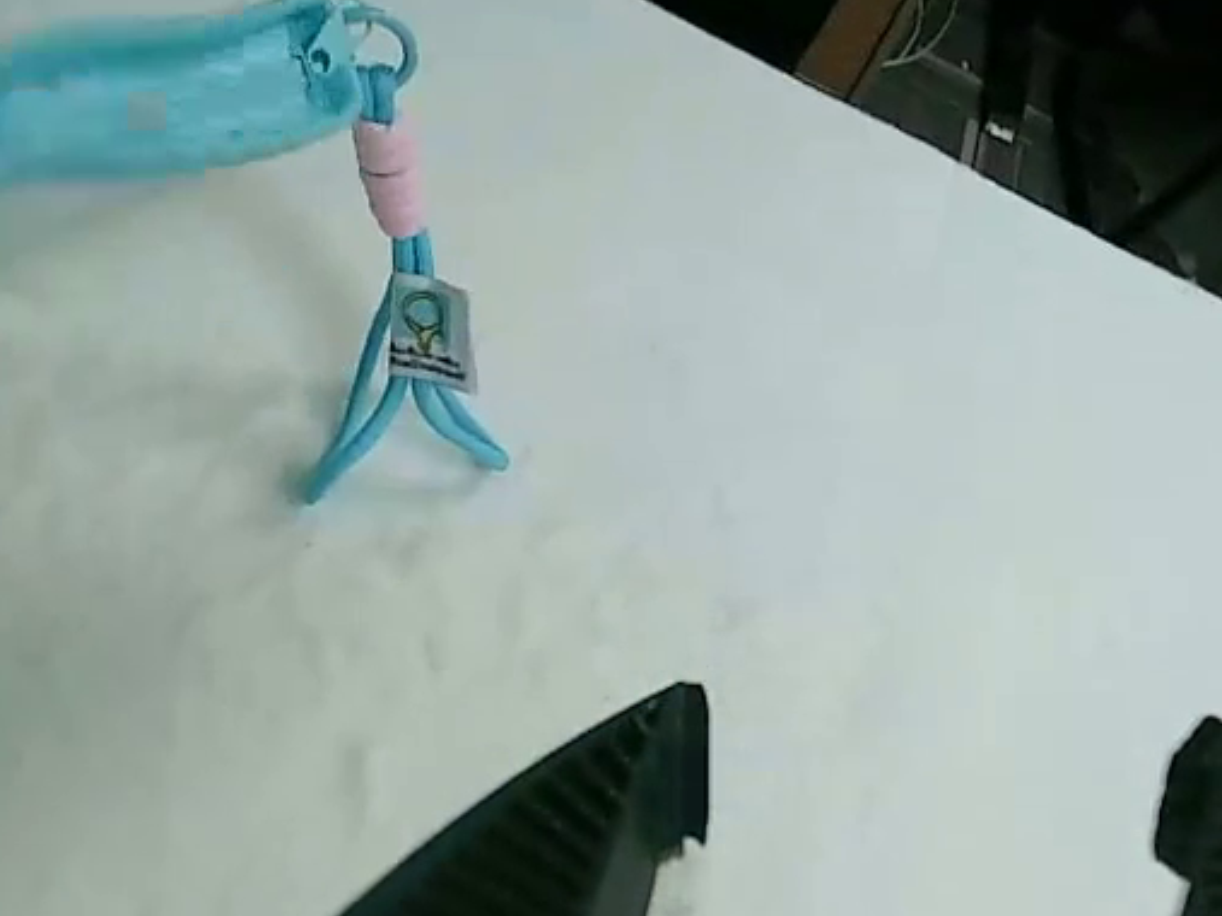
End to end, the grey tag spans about 31 mm.
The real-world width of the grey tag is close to 21 mm.
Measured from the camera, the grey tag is 314 mm away.
